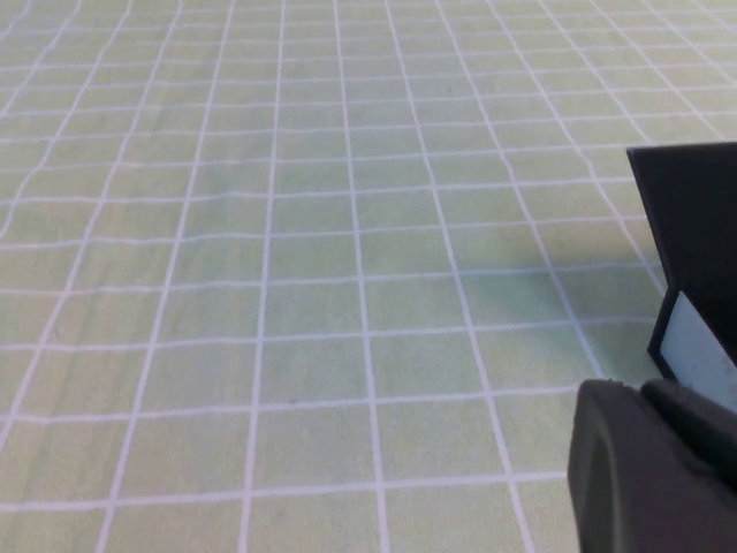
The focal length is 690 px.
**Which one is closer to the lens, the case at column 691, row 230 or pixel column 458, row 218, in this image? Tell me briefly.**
The closer one is the case at column 691, row 230.

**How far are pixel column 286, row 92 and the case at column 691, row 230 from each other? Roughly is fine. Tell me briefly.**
Estimated: 13 inches.

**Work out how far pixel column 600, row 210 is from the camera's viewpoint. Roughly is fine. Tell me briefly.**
That's 16 inches.

